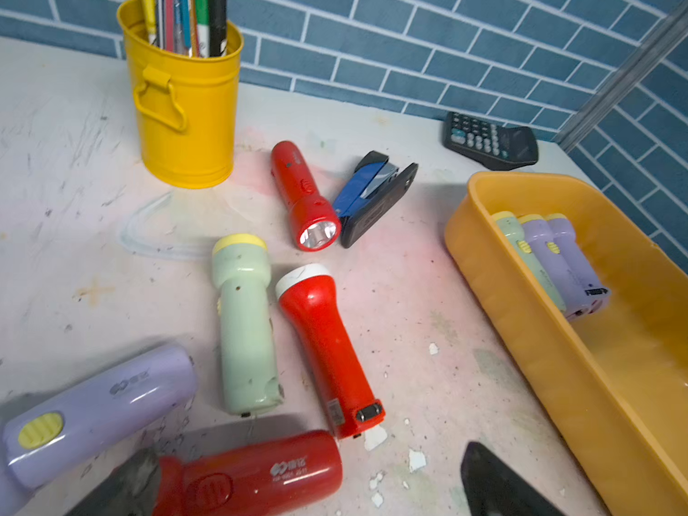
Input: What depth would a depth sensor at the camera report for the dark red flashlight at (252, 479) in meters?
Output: 0.151 metres
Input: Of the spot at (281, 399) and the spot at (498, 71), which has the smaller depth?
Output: the spot at (281, 399)
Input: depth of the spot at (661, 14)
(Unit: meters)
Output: 0.612 metres
